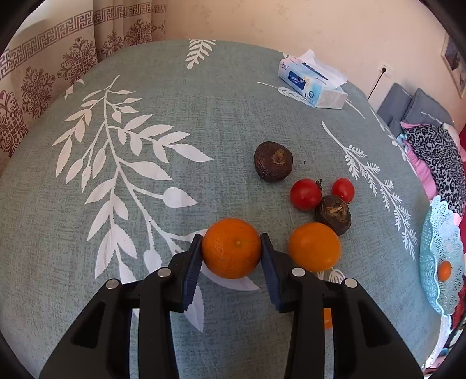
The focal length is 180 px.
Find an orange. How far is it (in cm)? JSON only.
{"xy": [231, 253], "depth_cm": 9.9}
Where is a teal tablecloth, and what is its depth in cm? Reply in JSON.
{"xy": [145, 233], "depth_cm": 12.3}
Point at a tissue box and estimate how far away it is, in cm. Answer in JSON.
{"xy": [313, 83], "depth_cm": 23.8}
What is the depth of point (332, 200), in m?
0.144
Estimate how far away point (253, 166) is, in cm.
17.3
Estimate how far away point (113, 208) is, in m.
0.126
